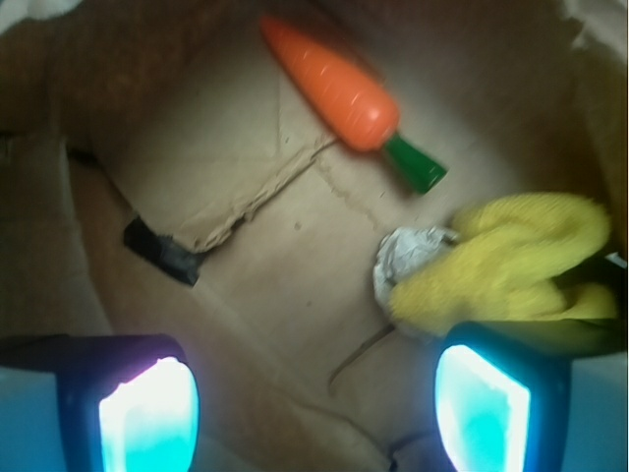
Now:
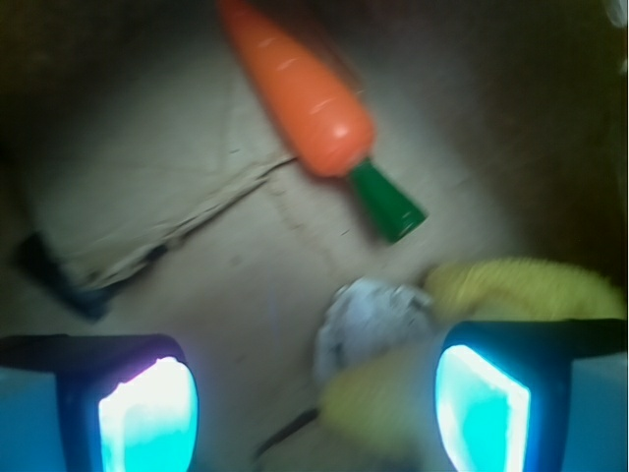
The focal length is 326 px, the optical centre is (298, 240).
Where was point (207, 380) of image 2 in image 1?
[285, 322]
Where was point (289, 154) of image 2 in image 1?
[331, 137]
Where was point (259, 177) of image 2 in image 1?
[311, 157]
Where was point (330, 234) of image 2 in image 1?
[370, 197]
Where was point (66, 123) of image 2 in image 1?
[151, 131]
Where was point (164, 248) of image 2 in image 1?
[243, 219]
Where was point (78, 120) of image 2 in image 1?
[160, 128]
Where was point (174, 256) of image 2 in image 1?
[248, 227]
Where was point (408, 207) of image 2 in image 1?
[432, 165]
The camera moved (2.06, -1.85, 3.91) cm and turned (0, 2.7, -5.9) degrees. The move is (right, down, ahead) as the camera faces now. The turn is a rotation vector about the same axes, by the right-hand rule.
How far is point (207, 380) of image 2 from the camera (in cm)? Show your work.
In image 1: (285, 322)
Lens distortion: small
Corrected for the turn = (285, 322) rotated by (0, -2.7, 5.9) degrees = (261, 320)
Disparity in y = 320 - 380 = -60 px
Pixels from centre = 320 - 240 = 80 px
Depth = (focal length · move down - pixels from centre · move ahead) / disparity = (326 · (-1.85) - 80 · 3.91) / (-60) = (-603.1 - 312.8) / (-60) = -915.9 / (-60) = 15.3 cm
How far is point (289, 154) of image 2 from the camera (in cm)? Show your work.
In image 1: (331, 137)
Lens distortion: small
Corrected for the turn = (331, 137) rotated by (0, -2.7, 5.9) degrees = (326, 141)
Disparity in x = 326 - 289 = 37 px
Pixels from centre = 326 - 298 = 28 px
Depth = (focal length · move right - pixels from centre · move ahead) / disparity = (326 · 2.06 - 28 · 3.91) / 37 = (671.56 - 109.48) / 37 = 562.08 / 37 = 15.2 cm
